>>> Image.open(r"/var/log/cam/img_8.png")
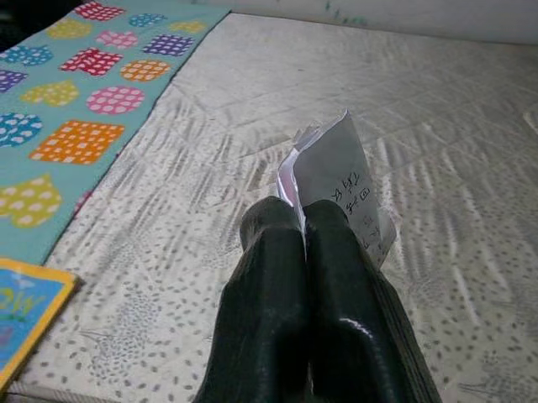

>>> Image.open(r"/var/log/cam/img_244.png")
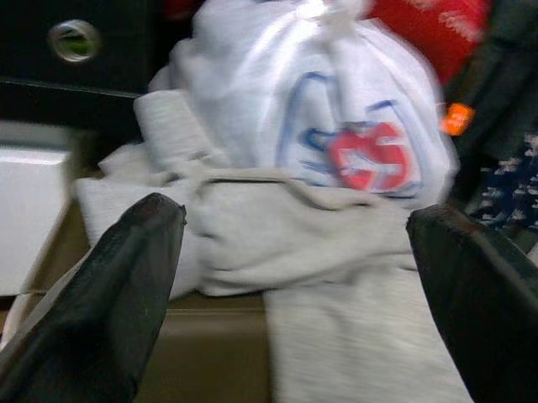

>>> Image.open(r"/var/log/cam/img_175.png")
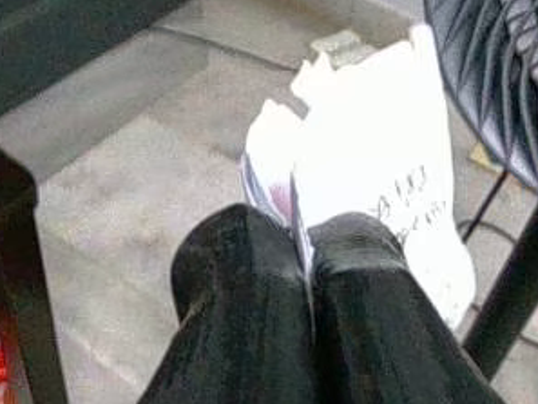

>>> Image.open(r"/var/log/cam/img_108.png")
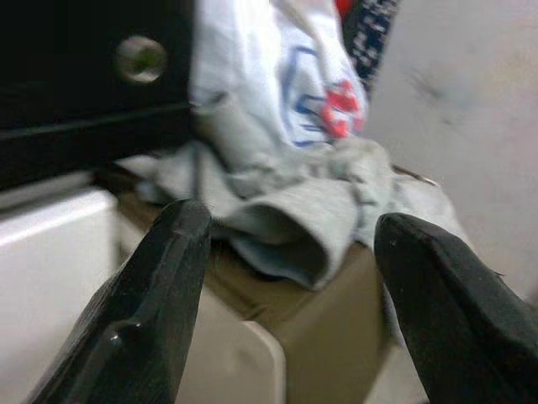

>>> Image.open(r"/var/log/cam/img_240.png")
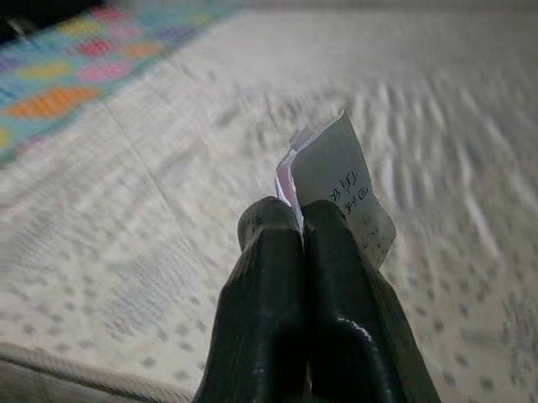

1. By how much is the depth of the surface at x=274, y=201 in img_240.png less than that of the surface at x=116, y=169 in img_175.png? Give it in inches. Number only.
40.0
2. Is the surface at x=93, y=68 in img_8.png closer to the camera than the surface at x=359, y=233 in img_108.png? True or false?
False.
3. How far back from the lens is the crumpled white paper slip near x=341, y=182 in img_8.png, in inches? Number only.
4.7
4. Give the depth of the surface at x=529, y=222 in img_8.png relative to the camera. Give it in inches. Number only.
23.2
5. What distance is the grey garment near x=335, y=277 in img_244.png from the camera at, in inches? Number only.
9.1
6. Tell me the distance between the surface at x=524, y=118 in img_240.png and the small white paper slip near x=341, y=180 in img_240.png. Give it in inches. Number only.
20.8
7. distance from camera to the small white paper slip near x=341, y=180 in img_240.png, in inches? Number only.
4.6
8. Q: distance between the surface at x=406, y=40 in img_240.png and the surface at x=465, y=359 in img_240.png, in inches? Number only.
32.6
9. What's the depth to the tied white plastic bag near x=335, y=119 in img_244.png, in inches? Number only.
11.3
